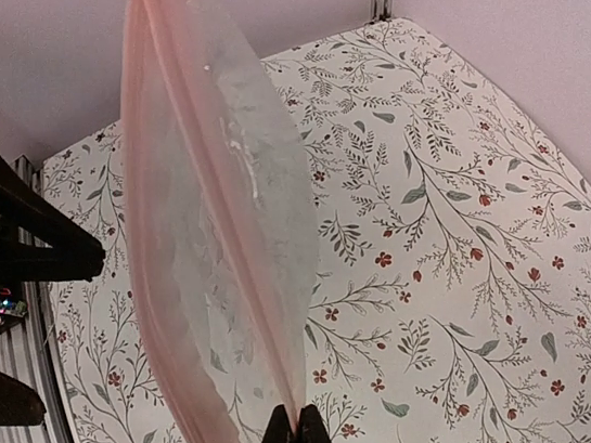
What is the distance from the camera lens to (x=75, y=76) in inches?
18.86

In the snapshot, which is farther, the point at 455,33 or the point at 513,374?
the point at 455,33

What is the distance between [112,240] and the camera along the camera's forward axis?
0.418 metres

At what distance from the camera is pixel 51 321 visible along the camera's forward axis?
37.0 centimetres

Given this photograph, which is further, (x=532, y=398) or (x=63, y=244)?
(x=532, y=398)

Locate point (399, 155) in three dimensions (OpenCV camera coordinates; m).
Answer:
(0.129, -0.082, 0.442)

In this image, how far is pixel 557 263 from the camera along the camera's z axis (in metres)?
0.350

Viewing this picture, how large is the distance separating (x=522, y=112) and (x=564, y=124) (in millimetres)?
74

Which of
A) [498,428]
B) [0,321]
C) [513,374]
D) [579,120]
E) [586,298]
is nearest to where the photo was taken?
[498,428]

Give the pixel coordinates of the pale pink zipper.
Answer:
[227,232]

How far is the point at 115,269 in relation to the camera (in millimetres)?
398

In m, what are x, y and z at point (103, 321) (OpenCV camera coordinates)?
(-0.216, 0.111, 0.366)

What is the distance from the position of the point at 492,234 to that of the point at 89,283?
0.466m

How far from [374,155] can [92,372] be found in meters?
0.416

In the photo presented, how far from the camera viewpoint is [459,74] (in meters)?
0.516

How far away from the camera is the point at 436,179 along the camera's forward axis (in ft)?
1.378

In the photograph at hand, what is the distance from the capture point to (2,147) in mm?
494

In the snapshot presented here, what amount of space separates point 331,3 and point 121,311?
2.027 feet
